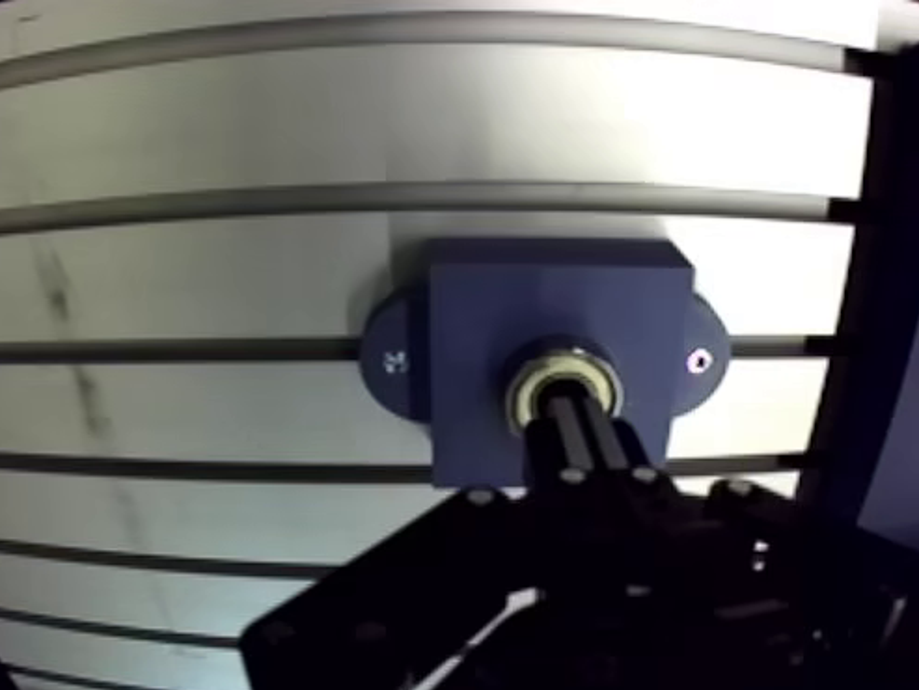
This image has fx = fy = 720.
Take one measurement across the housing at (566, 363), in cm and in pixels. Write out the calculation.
Physical span ≈ 11.7 cm
Opposite edges: (358, 363), (727, 363)
Apparent span = 727 - 358 = 369 px
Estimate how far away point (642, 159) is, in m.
0.20
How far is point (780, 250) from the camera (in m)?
0.21
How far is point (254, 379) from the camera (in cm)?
23.5
